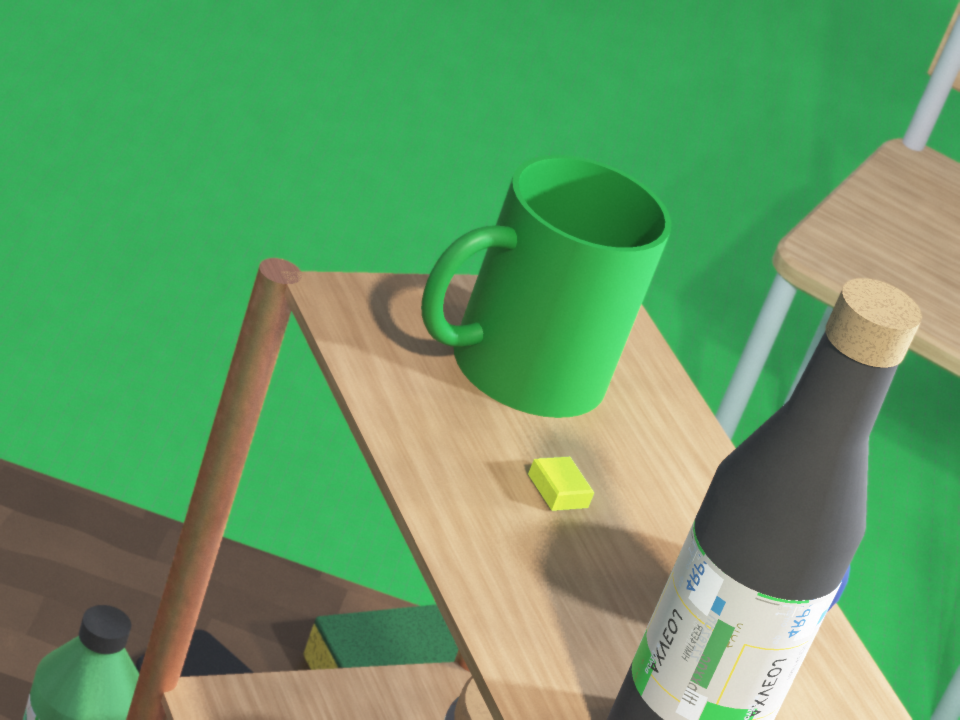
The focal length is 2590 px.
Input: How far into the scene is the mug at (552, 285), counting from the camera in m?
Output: 1.17m.
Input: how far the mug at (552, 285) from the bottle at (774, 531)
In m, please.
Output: 0.26m.
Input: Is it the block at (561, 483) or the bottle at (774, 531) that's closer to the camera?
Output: The bottle.
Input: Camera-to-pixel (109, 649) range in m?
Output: 1.58m.
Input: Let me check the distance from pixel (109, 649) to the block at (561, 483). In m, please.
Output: 0.51m.
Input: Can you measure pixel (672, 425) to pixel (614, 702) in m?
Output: 0.23m.
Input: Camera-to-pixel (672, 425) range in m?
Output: 1.24m.
